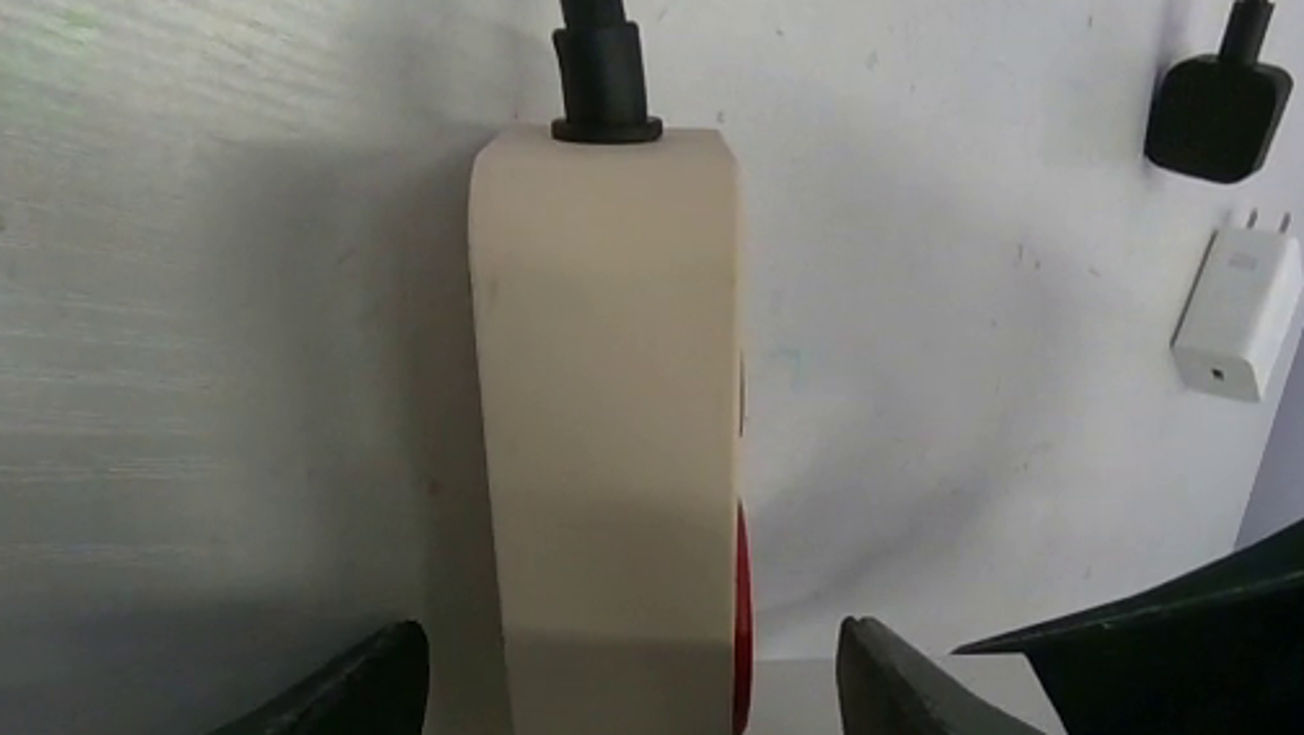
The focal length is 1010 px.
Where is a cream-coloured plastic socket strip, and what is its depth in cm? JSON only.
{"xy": [604, 249], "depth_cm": 10.4}
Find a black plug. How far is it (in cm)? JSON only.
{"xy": [1219, 107], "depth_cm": 30.1}
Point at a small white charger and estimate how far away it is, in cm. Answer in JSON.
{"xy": [1230, 342], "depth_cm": 39.7}
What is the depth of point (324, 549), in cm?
13.3
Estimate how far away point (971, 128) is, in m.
0.236
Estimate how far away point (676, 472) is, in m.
0.115
